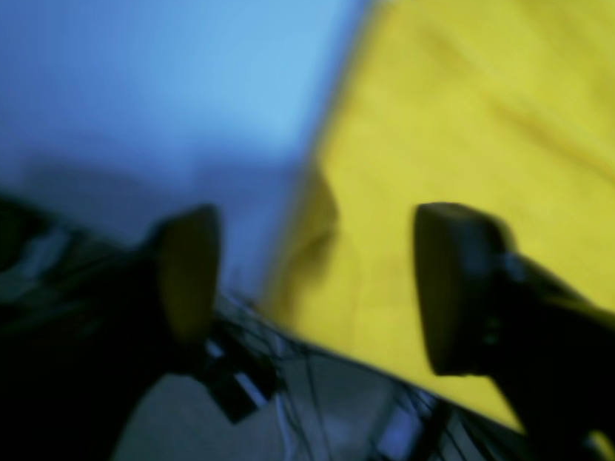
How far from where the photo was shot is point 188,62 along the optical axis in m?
0.16

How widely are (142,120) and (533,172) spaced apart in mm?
158

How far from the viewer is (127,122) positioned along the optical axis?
15.7 centimetres

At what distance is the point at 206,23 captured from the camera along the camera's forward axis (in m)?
0.16

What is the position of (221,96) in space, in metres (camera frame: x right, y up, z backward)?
(-0.033, 0.052, -0.157)

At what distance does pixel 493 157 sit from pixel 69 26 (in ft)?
0.57

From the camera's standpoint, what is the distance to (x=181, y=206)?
15.8cm

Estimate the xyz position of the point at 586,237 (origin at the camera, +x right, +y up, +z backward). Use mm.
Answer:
(117, -3, -163)

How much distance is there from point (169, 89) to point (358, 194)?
0.272ft

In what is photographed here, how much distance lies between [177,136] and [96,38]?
0.05 m

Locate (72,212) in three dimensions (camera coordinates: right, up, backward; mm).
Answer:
(-90, 7, -158)

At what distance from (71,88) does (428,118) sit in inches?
5.45

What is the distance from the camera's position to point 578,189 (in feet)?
0.54

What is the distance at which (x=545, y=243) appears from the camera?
0.16 m

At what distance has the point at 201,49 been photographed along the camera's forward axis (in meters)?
0.16

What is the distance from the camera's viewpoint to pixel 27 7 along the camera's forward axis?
6.14 inches

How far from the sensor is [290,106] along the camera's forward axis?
0.16 meters

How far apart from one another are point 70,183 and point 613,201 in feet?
0.72
